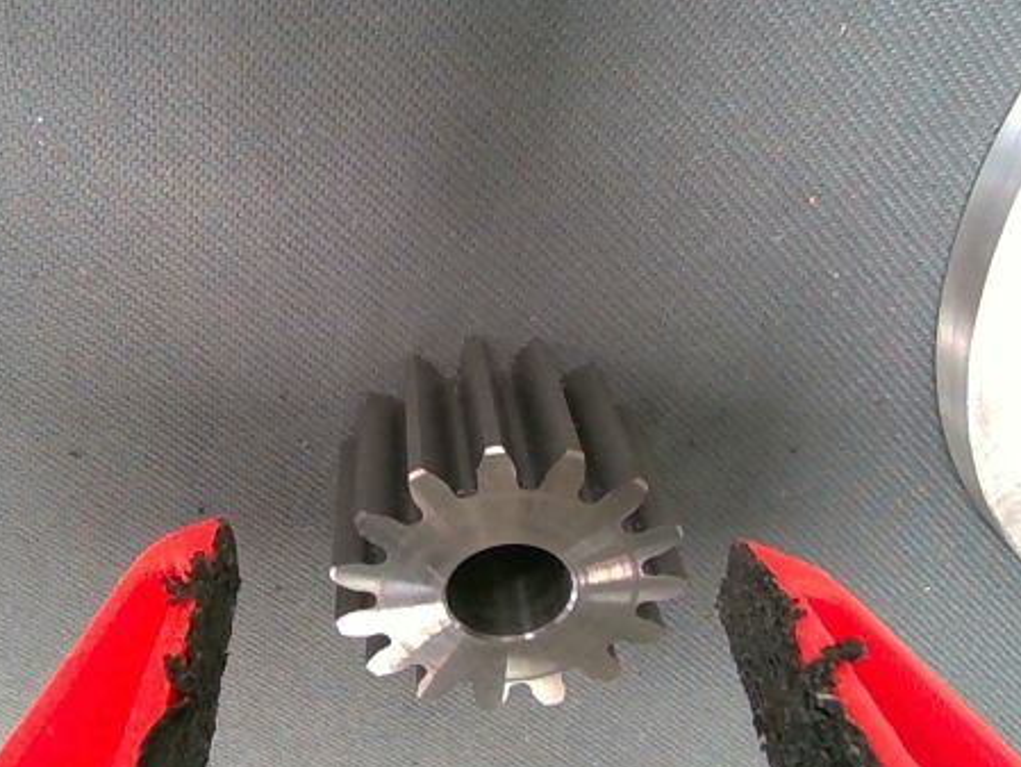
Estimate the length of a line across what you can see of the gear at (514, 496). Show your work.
Physical size ≈ 4.6 cm
Endpoints: (493, 707), (530, 345)
Apparent size = √((530 - 493)² + (707 - 345)²) = 364 px
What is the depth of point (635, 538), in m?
0.10
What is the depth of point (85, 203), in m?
0.10
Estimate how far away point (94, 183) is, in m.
0.10
